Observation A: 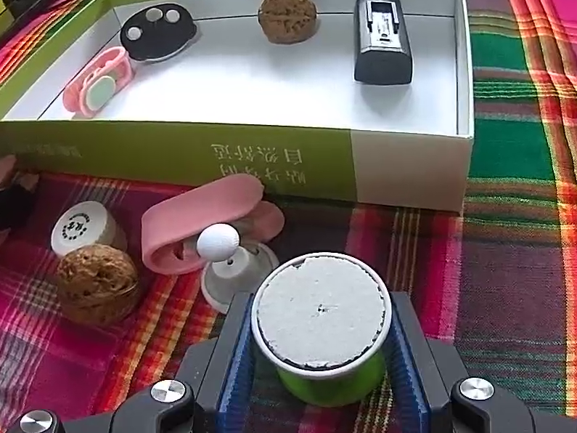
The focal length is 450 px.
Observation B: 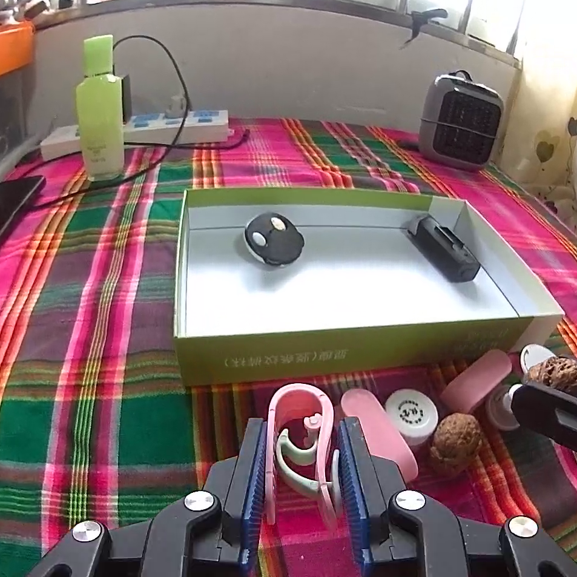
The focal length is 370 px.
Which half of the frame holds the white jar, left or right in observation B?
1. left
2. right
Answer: 2. right
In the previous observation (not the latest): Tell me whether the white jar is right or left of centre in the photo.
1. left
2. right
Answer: 1. left
